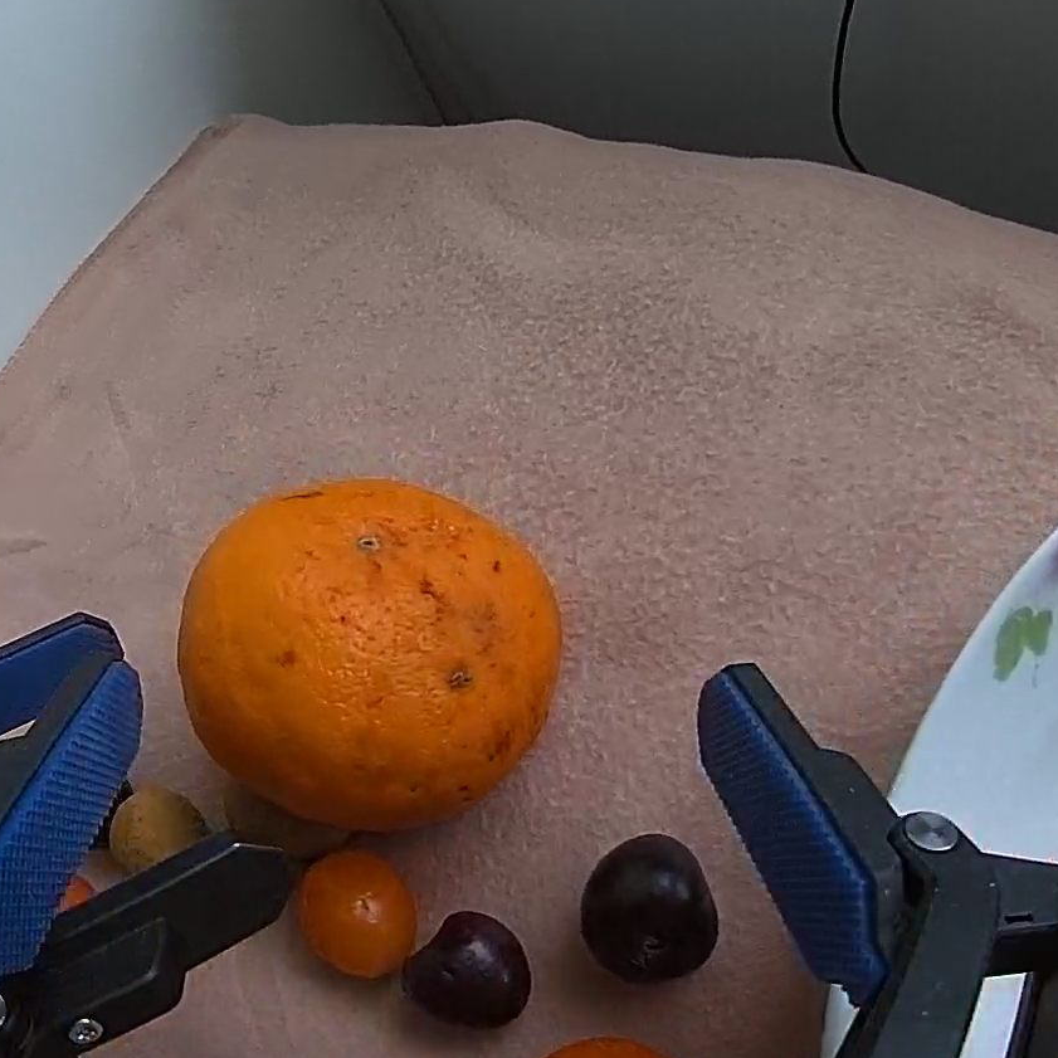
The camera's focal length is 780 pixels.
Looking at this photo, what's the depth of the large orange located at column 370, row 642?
12.1cm
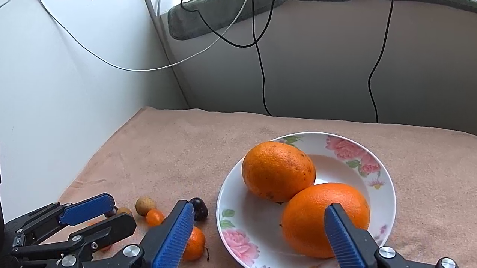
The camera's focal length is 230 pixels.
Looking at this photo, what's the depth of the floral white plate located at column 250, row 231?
21.7cm
